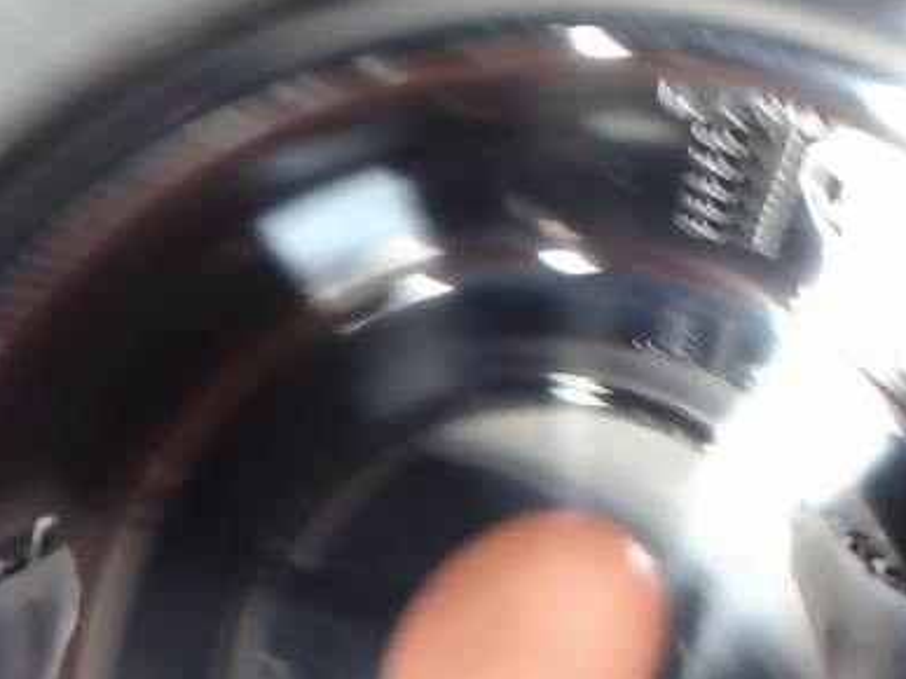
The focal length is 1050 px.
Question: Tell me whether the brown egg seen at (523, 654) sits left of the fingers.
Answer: No.

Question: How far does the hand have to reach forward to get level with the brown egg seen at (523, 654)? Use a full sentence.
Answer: To be level with the brown egg seen at (523, 654), the gripper must still advance 3.3 cm.

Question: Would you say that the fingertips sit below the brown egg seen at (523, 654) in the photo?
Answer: No.

